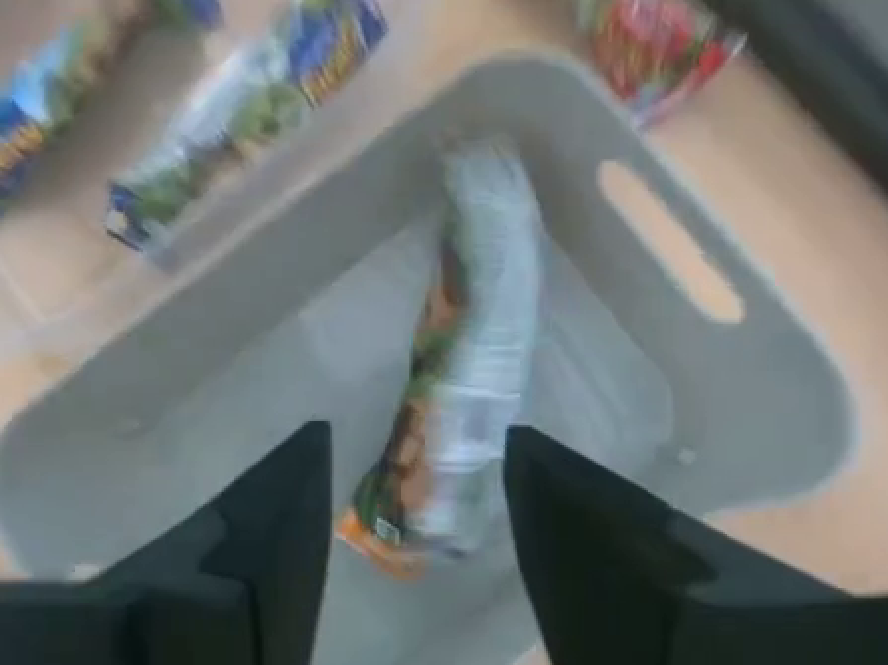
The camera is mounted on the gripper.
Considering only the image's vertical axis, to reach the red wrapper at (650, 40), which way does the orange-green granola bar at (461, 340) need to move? up
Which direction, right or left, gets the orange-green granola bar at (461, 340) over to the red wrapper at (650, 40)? right
